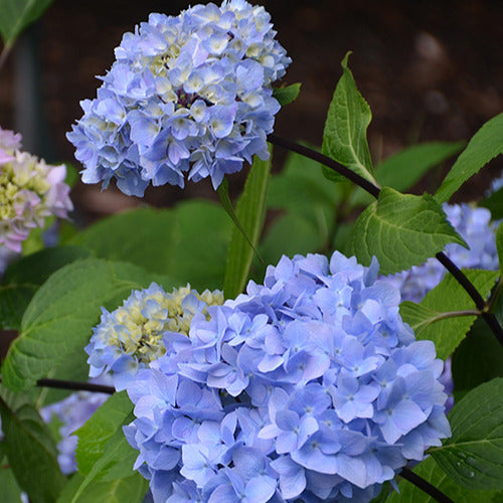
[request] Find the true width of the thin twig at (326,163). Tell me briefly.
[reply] About 0.005 meters, judging by the image.
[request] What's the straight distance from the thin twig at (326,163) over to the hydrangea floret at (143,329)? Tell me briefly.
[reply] Around 0.141 meters.
